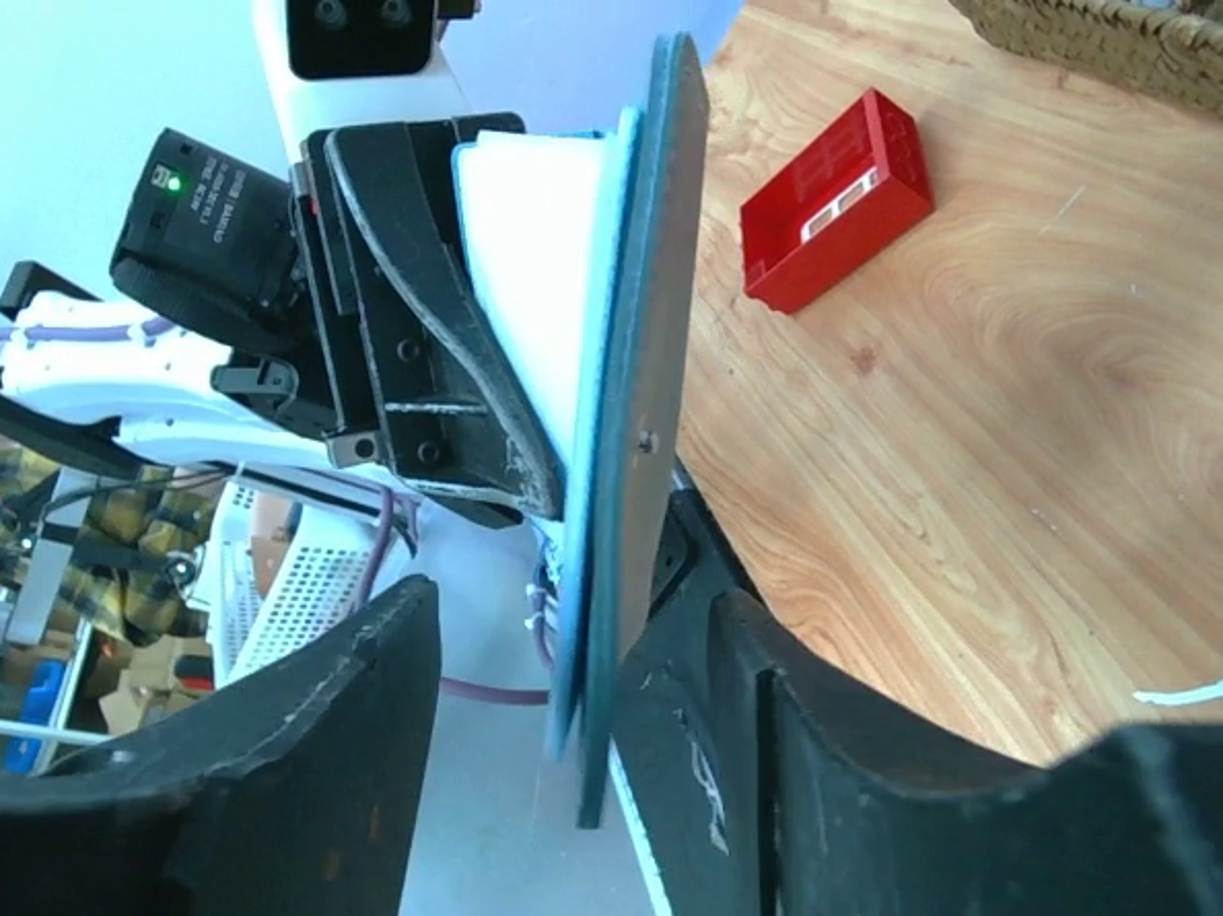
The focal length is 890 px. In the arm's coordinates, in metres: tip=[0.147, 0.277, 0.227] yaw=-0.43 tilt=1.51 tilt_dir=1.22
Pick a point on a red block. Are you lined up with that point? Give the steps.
Red block: at (849, 196)
Going straight down, the gripper lands at: (1193, 791)
Gap right in the picture ≈ -0.049 m
Gap up in the picture ≈ 0.299 m
Picture right, in the arm's axes = (cos(yaw), sin(yaw)) = (cos(-0.43), sin(-0.43)) = (0.909, -0.417)
Picture up, in the arm's axes = (-sin(yaw), cos(yaw)) = (0.417, 0.909)
Move = gap right × picture right + gap up × picture up = -0.049 × (0.909, -0.417) + 0.299 × (0.417, 0.909) = (0.080, 0.292) m
Goal = tip + move = (0.147, 0.277) + (0.080, 0.292) = (0.227, 0.569) m
Length of the move = √(0.080² + 0.292²) = 0.303 m
Lined up (within 0.02 m)? 0.303 ≥ 0.02, so no
